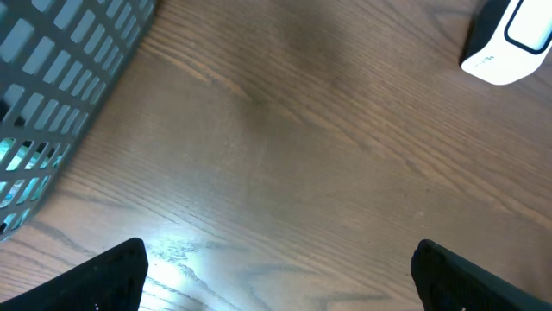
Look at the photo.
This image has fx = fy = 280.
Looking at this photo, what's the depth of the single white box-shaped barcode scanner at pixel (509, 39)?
37.6 centimetres
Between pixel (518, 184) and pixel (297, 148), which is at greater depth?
pixel (518, 184)
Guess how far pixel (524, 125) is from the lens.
45.2 centimetres
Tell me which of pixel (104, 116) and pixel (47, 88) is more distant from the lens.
pixel (104, 116)
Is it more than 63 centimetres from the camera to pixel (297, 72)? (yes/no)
no
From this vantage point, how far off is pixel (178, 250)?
34.5 centimetres
